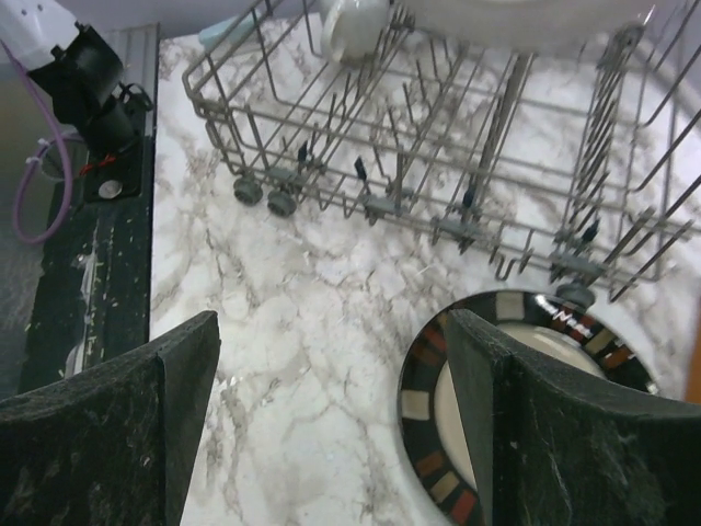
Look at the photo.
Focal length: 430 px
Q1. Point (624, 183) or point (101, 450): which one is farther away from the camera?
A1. Point (624, 183)

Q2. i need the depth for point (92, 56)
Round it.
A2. 48 cm

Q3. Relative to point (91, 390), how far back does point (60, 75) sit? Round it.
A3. 38 cm

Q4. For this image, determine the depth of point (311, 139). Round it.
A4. 58 cm

